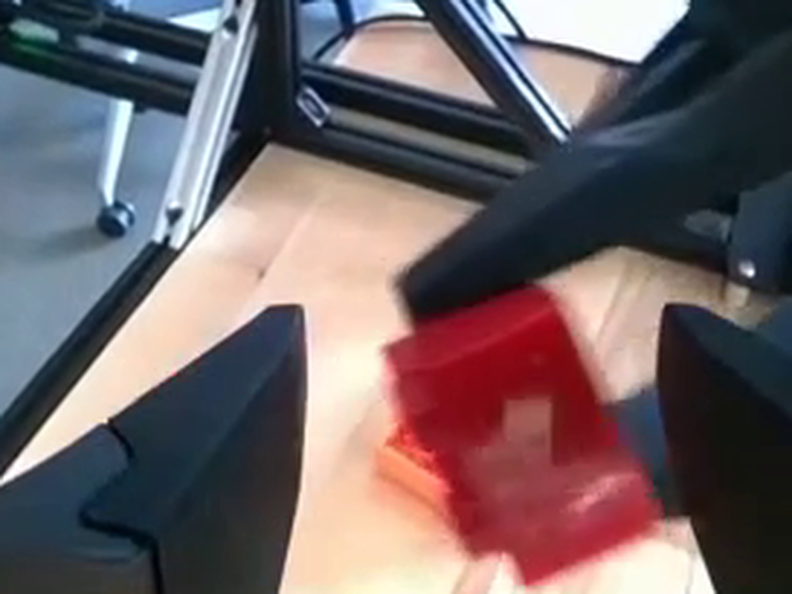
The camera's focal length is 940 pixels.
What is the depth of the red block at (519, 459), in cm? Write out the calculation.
Physical size: about 3.3 cm
Edges: (445, 315), (574, 565)
Size in pixels = sqrt((574 - 445)^2 + (565 - 315)^2) = 281 px
Depth = focal length * physical size / size in pixels = 940 * 3.3 / 281 = 11.0 cm
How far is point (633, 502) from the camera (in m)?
0.11
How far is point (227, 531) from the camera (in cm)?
7.3
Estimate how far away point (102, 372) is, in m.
0.48
